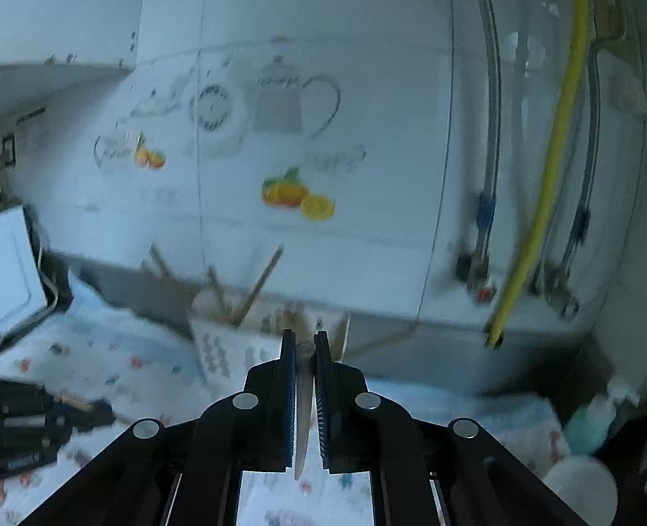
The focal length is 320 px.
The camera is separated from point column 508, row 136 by 321 mm.
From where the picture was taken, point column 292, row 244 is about 434 mm away.
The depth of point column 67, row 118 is 414 mm.
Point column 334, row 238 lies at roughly 420 mm from the camera.
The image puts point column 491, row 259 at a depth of 385 mm.
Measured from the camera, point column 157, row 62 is 356 mm away.
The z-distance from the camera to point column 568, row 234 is 323 mm.
